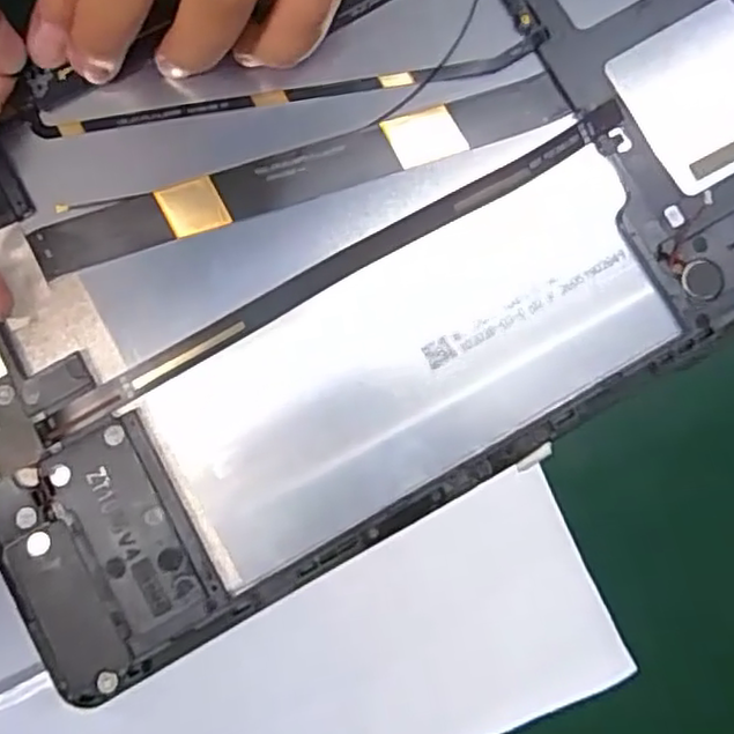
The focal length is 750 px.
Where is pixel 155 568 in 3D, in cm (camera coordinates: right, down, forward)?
(-5.1, 4.7, 19.0)

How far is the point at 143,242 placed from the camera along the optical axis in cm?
19.2

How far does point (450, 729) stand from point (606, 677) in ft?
0.161

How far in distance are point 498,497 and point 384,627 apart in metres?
0.053

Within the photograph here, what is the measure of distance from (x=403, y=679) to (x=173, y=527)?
0.100 m

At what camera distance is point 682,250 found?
196 mm

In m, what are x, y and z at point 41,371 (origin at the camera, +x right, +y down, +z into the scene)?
(-0.083, 0.000, 0.189)

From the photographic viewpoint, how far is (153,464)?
19.1cm

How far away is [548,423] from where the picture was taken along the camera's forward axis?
0.198 meters

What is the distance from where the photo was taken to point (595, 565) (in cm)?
25.1

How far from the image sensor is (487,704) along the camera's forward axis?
25.1 cm

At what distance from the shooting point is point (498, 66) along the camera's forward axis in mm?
196

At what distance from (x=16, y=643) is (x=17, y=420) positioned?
0.310 ft

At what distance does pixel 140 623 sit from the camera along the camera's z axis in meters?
0.190

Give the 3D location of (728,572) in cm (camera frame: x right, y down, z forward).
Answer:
(11.0, 6.0, 25.5)

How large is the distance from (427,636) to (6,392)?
147mm

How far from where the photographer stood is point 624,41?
19.5 centimetres

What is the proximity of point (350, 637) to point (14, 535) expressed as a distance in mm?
109
